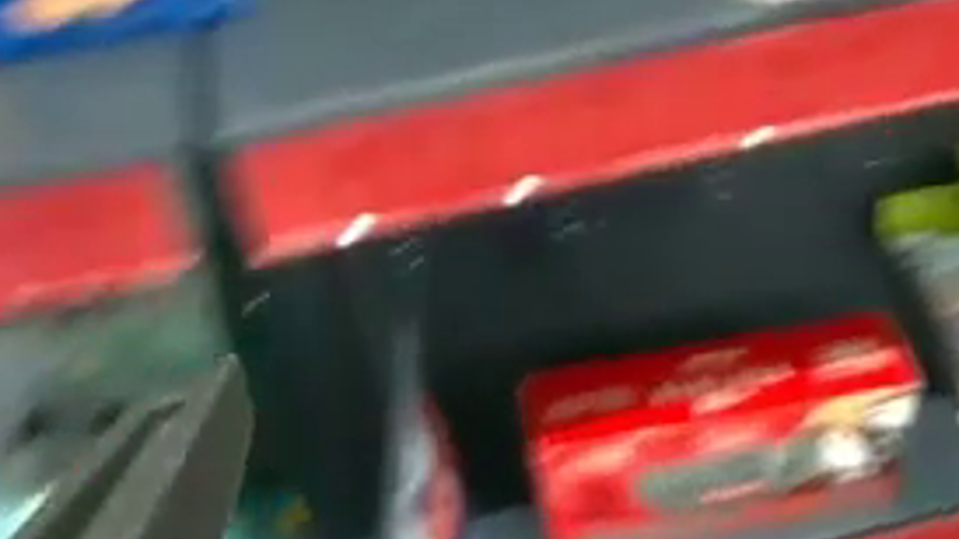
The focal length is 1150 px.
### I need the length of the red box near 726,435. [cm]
24 cm

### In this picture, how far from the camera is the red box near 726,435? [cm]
70 cm

